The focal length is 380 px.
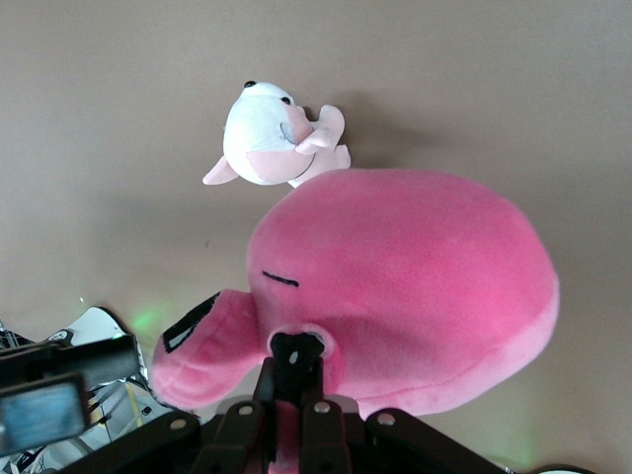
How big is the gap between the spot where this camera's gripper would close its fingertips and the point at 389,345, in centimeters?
4.4

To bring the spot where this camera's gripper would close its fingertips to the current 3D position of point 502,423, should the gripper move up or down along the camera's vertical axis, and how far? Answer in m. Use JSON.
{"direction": "down", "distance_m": 0.230}

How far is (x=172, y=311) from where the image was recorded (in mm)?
868

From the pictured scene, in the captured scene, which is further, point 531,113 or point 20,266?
point 20,266

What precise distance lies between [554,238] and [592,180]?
3.10 inches

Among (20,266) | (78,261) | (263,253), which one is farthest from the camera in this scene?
(20,266)

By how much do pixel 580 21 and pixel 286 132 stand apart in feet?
1.03

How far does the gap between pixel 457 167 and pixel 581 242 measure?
170mm

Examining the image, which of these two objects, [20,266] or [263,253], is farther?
[20,266]

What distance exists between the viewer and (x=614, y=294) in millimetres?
458

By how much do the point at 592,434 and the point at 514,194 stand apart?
36.9 centimetres

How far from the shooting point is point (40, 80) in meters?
0.77

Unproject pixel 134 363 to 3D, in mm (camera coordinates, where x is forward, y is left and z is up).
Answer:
(292, 141, -96)

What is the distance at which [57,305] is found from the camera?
1.12m

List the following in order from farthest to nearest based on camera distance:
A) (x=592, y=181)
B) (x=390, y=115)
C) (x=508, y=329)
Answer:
(x=390, y=115) > (x=592, y=181) > (x=508, y=329)

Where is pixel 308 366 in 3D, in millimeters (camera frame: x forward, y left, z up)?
(141, 4, -47)

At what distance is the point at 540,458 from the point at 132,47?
935 millimetres

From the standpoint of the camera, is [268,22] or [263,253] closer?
[263,253]

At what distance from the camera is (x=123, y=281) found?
2.993 feet

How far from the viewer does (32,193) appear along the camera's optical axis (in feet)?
3.10

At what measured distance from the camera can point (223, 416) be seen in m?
0.12

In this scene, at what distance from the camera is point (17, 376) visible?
9.72 inches

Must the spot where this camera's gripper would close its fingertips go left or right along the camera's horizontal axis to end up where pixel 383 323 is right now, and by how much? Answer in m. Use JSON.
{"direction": "right", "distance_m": 0.039}

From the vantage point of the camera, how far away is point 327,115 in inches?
19.77

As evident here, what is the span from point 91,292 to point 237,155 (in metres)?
0.81

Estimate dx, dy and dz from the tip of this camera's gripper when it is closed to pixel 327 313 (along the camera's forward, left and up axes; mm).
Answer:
(9, -15, 26)

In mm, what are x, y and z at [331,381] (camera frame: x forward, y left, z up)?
(152, -5, -57)
